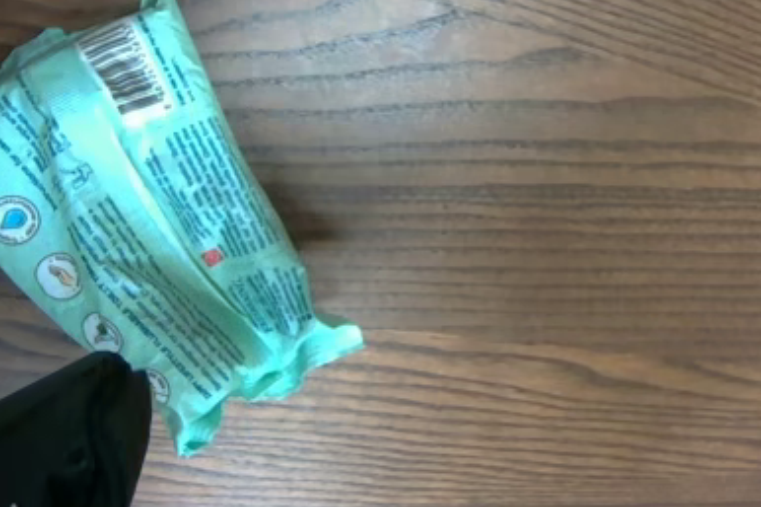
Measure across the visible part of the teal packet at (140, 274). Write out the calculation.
Physical size ≈ 11.8 cm
Endpoints: (16, 50), (220, 419)
Size in the image = √((220 - 16)² + (419 - 50)²) = 422 px
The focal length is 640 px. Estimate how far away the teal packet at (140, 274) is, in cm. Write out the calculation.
Distance = focal length · physical size / size in the image = 640 · 11.8 / 422 = 17.9 cm
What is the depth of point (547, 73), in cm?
24.3
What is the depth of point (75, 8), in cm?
18.5
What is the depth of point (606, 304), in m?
0.27
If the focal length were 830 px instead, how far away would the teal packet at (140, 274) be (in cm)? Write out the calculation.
Distance = focal length · physical size / size in the image = 830 · 11.8 / 422 = 23.2 cm
